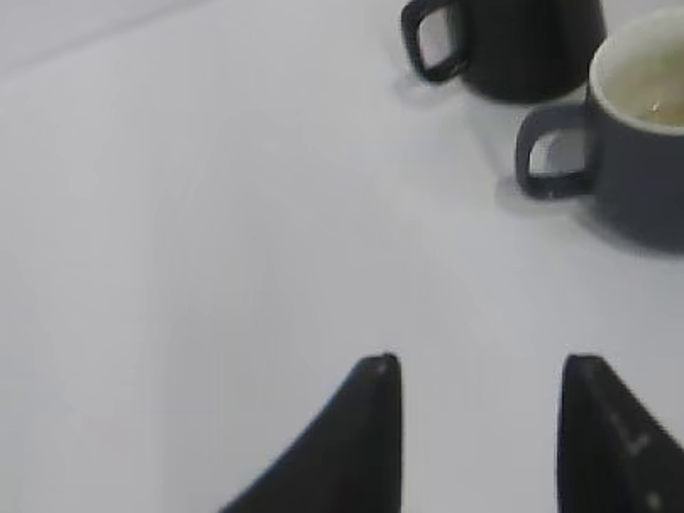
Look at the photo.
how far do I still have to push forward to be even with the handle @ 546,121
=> Close to 255 mm.
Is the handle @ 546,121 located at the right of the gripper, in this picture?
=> yes
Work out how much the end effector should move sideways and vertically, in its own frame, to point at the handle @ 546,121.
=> Move the gripper 35 mm right and 26 mm down.
